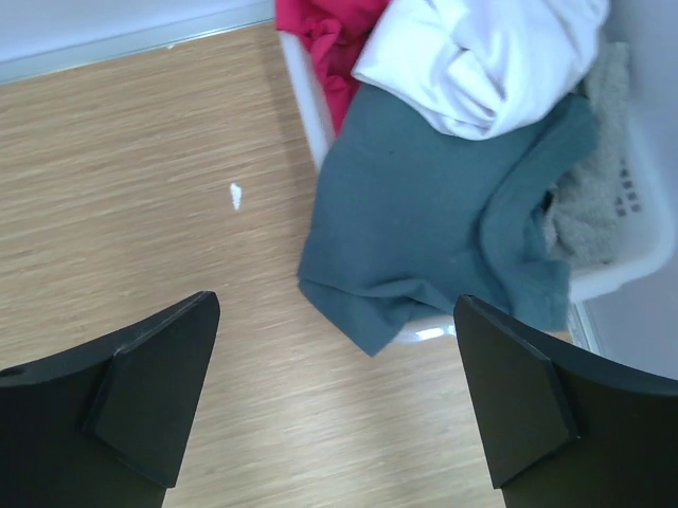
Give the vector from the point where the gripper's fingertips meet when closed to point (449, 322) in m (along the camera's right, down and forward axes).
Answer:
(0.084, 0.033, 0.159)

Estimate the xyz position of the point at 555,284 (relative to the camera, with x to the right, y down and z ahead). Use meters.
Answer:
(0.146, 0.021, 0.279)

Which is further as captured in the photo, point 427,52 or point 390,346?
point 390,346

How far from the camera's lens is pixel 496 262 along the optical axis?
1.018ft

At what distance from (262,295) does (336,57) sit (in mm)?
240

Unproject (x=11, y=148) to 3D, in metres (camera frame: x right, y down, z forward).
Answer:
(-0.356, -0.113, 0.443)

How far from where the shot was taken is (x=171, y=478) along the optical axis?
0.112 m

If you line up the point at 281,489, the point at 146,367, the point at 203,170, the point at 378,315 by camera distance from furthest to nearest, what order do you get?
the point at 203,170 > the point at 281,489 > the point at 378,315 > the point at 146,367

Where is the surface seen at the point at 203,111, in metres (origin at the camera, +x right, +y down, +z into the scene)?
(-0.150, -0.155, 0.452)

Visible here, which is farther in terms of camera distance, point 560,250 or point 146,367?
point 560,250

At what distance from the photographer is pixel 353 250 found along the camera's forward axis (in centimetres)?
30.7

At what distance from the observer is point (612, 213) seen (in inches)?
13.97

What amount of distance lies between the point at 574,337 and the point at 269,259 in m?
0.325

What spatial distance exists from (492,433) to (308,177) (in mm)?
363

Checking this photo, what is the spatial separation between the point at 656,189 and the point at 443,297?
0.206 meters

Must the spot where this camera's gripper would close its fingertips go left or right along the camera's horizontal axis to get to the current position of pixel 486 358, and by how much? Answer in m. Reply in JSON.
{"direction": "right", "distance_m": 0.044}

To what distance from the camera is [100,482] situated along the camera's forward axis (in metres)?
0.080

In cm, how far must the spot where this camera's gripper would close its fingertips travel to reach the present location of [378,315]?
15.9

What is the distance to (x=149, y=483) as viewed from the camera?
0.099 m

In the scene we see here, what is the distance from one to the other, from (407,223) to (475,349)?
0.687ft

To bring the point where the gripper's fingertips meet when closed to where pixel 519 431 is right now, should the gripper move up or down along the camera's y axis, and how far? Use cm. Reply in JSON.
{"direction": "down", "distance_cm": 2.4}

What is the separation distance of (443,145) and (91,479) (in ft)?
1.059

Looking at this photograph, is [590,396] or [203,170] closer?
[590,396]

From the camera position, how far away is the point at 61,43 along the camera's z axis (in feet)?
1.504

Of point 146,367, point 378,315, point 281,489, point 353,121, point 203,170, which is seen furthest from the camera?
point 203,170

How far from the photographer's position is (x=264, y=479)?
40.1cm

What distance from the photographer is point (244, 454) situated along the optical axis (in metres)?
0.404
